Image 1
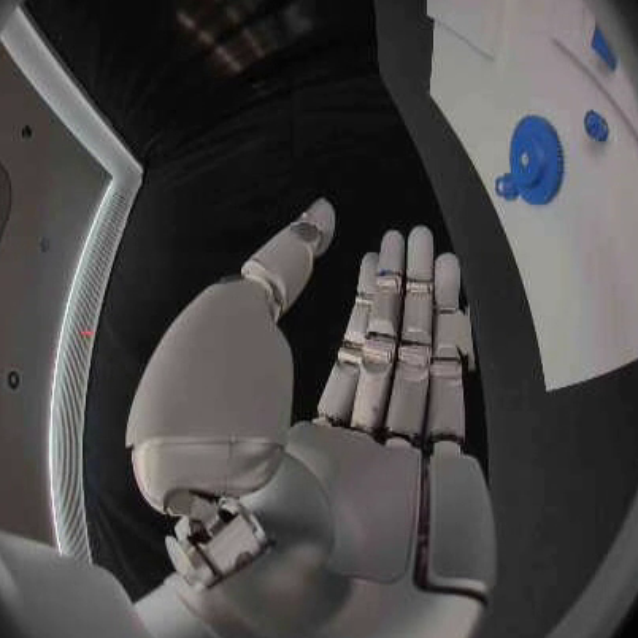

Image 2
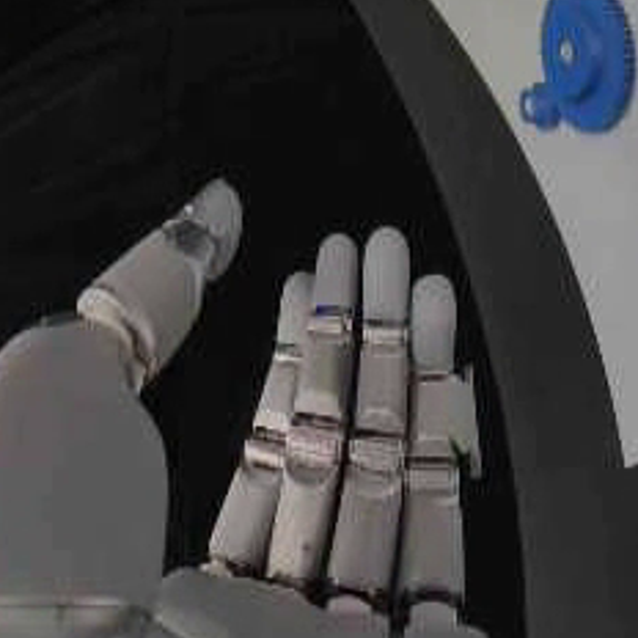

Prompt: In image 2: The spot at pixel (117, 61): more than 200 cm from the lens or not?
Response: no

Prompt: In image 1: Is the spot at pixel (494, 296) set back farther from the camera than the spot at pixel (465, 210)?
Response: no

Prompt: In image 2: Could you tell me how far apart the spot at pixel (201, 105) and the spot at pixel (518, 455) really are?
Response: ~81.4 cm

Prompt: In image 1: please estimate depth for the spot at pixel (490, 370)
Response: ~25.9 cm

